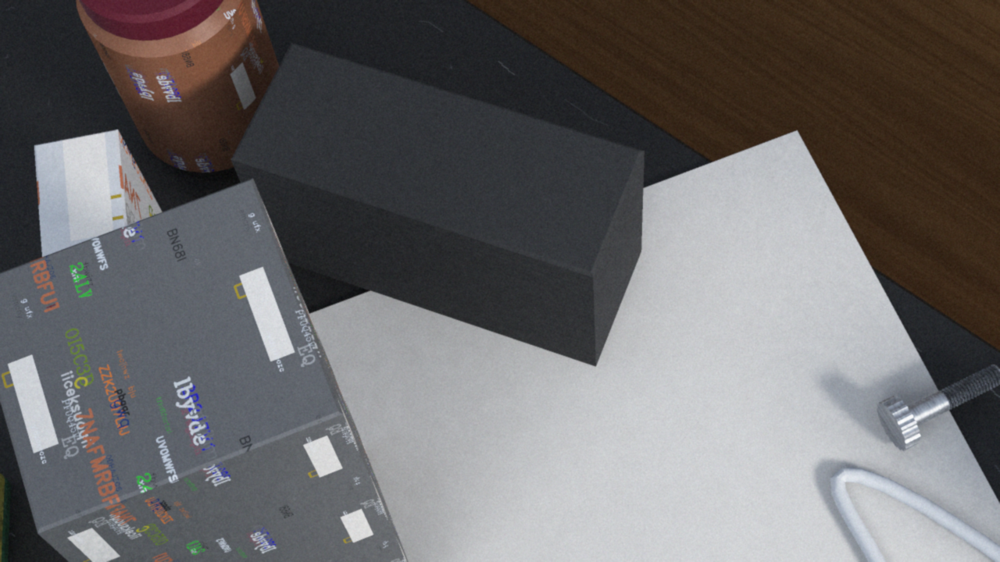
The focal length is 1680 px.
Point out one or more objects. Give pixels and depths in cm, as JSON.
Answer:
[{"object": "bolt", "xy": [931, 407], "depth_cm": 59.8}]

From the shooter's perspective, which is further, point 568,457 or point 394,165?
point 568,457

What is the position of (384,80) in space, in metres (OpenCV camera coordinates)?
(-0.041, -0.071, 0.591)

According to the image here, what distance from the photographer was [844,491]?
0.596 meters

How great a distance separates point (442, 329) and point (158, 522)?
23.2cm

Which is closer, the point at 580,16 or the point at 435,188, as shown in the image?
the point at 435,188

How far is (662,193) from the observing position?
2.153 feet

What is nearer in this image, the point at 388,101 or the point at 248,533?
the point at 248,533

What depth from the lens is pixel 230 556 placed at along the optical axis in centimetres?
46.0

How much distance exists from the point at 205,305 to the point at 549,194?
178 millimetres

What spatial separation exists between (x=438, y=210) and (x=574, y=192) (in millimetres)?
46

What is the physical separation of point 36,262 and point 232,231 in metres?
0.050

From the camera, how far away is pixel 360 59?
2.277ft

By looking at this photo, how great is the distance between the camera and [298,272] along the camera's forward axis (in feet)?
2.148

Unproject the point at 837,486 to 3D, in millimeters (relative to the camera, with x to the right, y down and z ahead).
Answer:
(120, 73, 597)

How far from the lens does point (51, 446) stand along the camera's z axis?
1.327 feet

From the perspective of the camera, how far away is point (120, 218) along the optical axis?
23.01 inches

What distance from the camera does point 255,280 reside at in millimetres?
420
